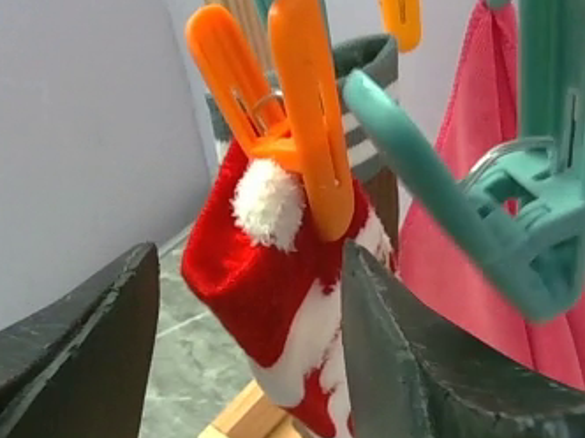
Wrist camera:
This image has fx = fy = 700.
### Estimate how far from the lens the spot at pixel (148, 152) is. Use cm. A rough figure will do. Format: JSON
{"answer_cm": 75}

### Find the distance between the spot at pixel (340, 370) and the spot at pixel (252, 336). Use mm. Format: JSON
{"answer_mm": 31}

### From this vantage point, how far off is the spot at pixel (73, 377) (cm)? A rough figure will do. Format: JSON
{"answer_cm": 9}

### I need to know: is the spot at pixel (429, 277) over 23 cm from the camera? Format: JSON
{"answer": true}

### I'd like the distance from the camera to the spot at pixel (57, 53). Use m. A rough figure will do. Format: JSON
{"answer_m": 0.63}

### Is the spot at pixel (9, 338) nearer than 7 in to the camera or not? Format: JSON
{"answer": true}

